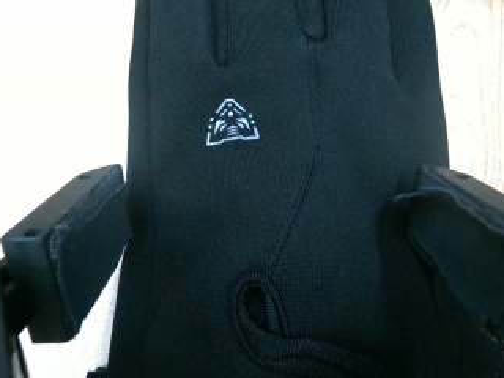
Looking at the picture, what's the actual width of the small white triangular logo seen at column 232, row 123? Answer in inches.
0.5 in

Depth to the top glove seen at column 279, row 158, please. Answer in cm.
10.0 cm

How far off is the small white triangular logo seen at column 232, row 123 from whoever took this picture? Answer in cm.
10.4 cm

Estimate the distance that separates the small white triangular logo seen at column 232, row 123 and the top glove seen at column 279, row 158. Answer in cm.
1.8 cm

